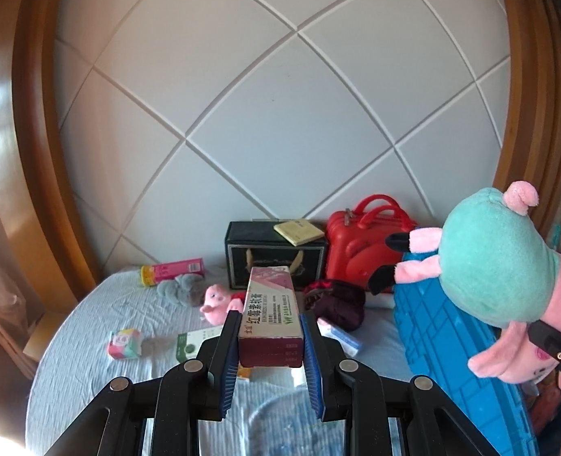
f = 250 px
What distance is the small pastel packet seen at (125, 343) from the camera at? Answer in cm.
The camera sees the small pastel packet seen at (125, 343) at a depth of 49.3 cm.

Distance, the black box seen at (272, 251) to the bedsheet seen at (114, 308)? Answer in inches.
The direct distance between the black box seen at (272, 251) and the bedsheet seen at (114, 308) works out to 21.1 in.

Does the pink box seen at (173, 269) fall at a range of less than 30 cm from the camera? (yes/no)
no

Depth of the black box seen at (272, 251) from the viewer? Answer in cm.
The depth of the black box seen at (272, 251) is 67.3 cm.

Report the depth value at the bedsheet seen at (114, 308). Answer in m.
The camera sees the bedsheet seen at (114, 308) at a depth of 0.636 m.

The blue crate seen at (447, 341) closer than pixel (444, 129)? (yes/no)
yes

